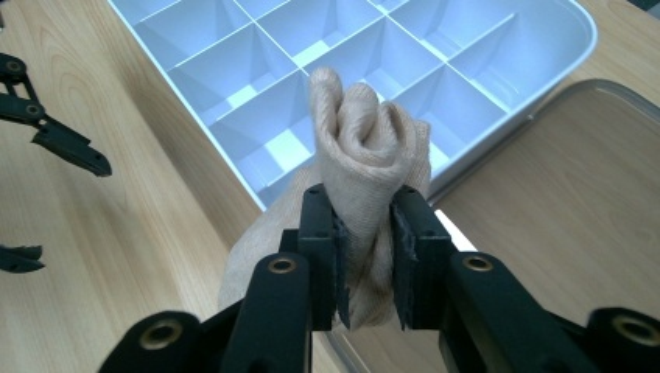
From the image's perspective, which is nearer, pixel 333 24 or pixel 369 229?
pixel 369 229

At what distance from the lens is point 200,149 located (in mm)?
285

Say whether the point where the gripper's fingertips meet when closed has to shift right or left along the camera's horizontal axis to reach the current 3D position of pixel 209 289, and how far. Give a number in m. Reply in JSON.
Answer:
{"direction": "left", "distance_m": 0.094}

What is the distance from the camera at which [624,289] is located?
0.219 meters

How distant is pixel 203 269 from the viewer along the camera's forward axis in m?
0.246

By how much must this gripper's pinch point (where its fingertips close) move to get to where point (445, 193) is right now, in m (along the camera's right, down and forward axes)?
(0.078, -0.001, 0.138)

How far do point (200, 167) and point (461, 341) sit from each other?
25.5cm

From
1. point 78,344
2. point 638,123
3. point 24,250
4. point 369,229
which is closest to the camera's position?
point 369,229

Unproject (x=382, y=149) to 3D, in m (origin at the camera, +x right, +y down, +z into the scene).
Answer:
(0.013, -0.009, 0.082)

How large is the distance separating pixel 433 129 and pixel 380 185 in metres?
0.210

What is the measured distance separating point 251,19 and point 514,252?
0.261 meters

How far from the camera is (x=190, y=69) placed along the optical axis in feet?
0.837

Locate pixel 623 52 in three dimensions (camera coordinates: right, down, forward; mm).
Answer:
(255, -117, 292)

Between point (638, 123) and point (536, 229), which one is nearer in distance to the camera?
point (536, 229)

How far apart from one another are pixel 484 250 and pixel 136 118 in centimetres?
30.9

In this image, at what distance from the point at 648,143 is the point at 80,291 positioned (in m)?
0.439

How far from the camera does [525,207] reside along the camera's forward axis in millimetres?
244

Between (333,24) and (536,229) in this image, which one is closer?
(536,229)

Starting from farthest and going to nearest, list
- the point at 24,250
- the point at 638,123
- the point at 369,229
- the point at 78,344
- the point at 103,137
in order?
1. the point at 103,137
2. the point at 638,123
3. the point at 78,344
4. the point at 24,250
5. the point at 369,229

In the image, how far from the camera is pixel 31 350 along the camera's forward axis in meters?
0.232

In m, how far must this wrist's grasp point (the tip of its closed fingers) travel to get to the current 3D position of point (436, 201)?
0.154

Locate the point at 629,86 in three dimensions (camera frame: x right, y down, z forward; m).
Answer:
(0.249, -0.083, 0.279)

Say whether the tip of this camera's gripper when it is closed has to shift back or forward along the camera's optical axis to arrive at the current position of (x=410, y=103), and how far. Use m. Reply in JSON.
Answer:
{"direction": "forward", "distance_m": 0.133}

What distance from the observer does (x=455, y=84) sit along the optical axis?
237mm

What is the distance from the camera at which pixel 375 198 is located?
82mm

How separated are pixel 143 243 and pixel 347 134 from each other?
0.234 metres

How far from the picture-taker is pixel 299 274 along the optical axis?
0.065 metres
